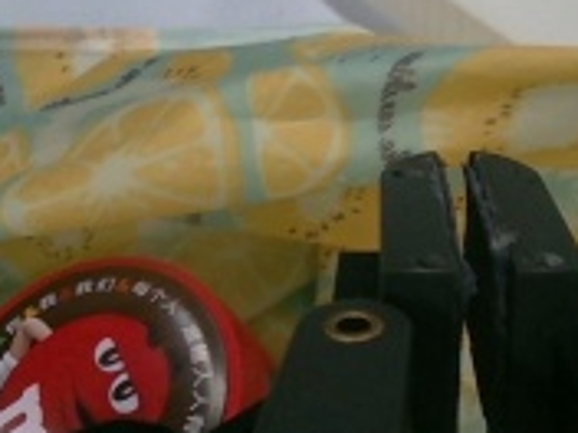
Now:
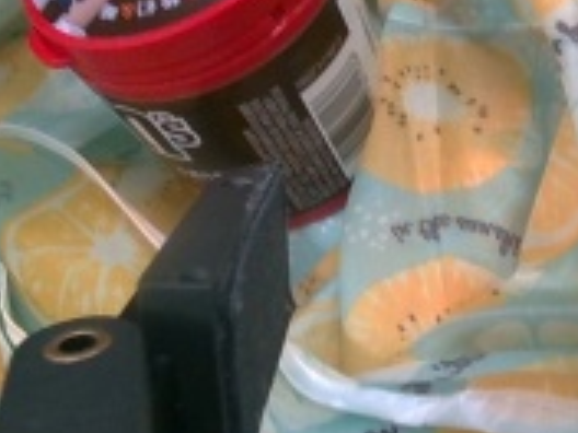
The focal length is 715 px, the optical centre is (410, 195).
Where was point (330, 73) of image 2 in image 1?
out of view
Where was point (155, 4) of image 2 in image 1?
out of view
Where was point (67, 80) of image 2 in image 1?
out of view
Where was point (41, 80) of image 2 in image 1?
out of view
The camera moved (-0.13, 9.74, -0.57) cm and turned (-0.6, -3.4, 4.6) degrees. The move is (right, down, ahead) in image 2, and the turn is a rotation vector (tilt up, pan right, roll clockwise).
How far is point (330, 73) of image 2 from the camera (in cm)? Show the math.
Match in image 1: out of view, so can't triangulate
Depth: about 15.5 cm
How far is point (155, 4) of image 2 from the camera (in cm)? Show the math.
Match in image 1: out of view, so can't triangulate
Depth: about 13.1 cm
